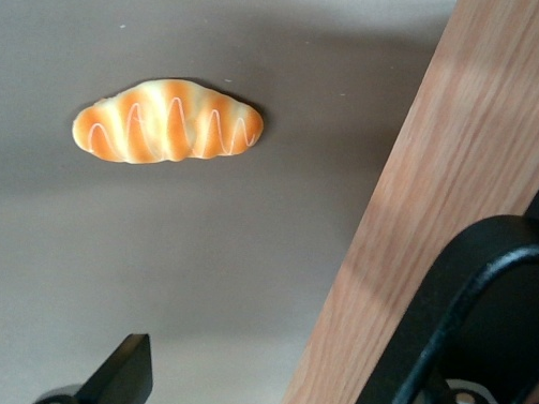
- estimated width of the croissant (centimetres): 6
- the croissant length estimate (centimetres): 14
